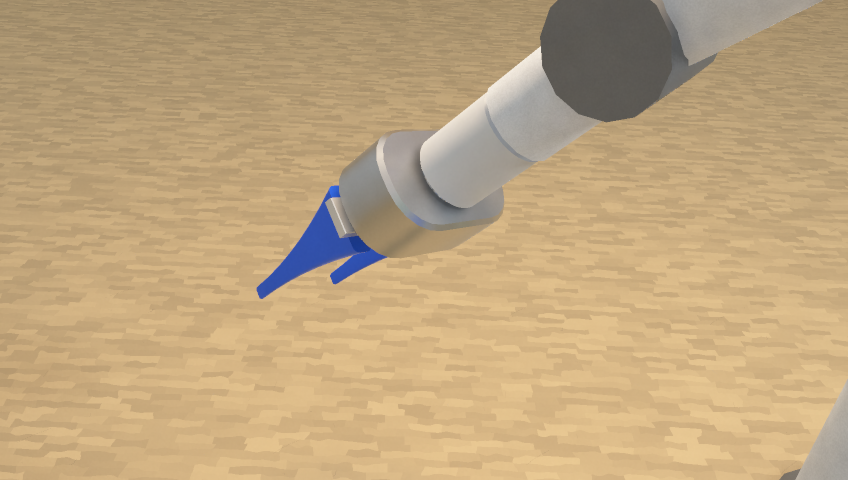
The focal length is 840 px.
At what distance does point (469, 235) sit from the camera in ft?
1.498

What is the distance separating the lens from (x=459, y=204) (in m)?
0.426

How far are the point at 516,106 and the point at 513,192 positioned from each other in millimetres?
726

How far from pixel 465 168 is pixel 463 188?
1.2 cm

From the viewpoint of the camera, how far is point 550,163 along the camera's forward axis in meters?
1.184

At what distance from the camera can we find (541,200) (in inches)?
42.74

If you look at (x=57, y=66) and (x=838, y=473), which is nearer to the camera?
(x=838, y=473)

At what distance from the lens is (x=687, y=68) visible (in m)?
0.344

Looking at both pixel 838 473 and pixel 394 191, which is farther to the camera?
pixel 394 191

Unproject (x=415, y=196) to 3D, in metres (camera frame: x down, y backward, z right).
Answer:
(-0.022, -0.415, -0.004)

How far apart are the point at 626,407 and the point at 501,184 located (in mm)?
401

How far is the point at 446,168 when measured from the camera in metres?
0.413

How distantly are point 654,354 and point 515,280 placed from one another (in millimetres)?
175

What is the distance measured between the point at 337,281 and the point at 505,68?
1058mm

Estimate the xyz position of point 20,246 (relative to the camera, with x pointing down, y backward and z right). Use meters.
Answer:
(0.007, -0.936, -0.451)

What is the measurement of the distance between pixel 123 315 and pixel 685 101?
0.998 meters

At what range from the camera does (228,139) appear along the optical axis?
1208 millimetres

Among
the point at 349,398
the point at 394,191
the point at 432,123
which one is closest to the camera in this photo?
the point at 394,191

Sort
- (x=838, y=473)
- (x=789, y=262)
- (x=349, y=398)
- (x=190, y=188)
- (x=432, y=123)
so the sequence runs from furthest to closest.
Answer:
(x=432, y=123)
(x=190, y=188)
(x=789, y=262)
(x=349, y=398)
(x=838, y=473)

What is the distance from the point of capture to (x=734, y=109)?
140.0 cm

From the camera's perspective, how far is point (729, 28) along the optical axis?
315 millimetres

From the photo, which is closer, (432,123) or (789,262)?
(789,262)

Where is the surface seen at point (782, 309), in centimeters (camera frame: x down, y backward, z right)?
(7.4, -89.2, 38.2)
